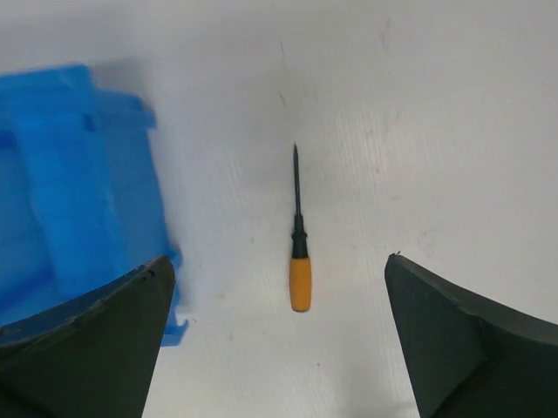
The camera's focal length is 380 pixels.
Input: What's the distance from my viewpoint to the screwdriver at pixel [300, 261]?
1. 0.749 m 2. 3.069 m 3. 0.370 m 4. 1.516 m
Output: 3. 0.370 m
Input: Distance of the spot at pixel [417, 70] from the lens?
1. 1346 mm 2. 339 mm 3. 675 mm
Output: 2. 339 mm
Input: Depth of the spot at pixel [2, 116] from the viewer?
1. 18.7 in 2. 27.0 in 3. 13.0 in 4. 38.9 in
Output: 3. 13.0 in
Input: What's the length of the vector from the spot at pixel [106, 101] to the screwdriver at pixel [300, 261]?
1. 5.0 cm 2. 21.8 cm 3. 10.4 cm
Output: 2. 21.8 cm
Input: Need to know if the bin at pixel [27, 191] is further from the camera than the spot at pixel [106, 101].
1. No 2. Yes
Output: 2. Yes
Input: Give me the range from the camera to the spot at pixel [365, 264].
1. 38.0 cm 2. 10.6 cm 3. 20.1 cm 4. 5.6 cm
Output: 1. 38.0 cm
